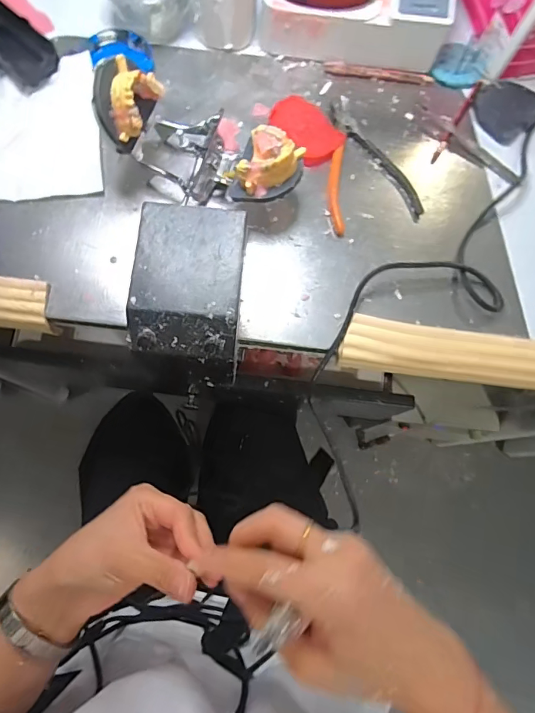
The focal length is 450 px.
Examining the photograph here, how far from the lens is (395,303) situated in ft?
1.433

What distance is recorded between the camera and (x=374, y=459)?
1180 millimetres

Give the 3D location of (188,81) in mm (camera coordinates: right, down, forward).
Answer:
(-85, -292, 471)

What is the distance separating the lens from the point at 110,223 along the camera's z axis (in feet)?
1.402

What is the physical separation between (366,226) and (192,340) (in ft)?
0.732

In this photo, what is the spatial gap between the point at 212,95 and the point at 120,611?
56.4 cm

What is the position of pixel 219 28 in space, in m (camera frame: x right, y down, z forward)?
(-0.051, -0.339, 0.461)

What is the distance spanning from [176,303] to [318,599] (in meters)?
0.213

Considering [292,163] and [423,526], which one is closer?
[292,163]

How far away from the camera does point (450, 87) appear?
19.65 inches

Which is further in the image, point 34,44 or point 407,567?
point 407,567

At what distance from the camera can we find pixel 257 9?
47.4cm

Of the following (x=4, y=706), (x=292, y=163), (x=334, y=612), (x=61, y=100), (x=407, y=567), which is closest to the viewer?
(x=334, y=612)

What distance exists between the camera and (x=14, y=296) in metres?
0.394

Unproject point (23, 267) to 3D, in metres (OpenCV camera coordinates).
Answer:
(-0.234, -0.085, 0.411)

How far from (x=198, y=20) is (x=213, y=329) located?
35.8cm

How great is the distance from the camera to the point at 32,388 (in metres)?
1.120

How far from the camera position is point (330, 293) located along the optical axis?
16.87 inches

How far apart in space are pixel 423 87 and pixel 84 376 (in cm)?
100.7

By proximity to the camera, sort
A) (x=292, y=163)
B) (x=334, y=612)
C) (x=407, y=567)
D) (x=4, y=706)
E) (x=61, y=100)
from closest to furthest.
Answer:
1. (x=334, y=612)
2. (x=4, y=706)
3. (x=292, y=163)
4. (x=61, y=100)
5. (x=407, y=567)

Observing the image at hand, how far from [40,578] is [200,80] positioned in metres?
0.486

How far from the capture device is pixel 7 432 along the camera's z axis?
3.673 ft
